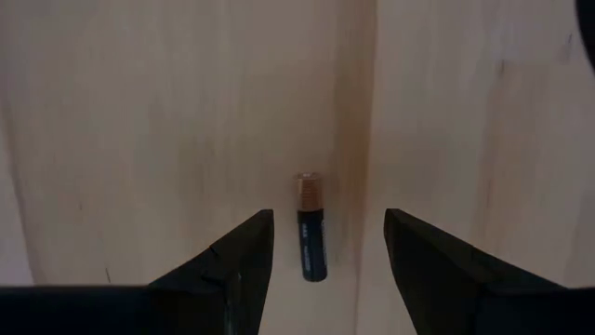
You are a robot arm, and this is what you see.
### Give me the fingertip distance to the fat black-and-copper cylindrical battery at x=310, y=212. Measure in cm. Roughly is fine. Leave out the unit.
1

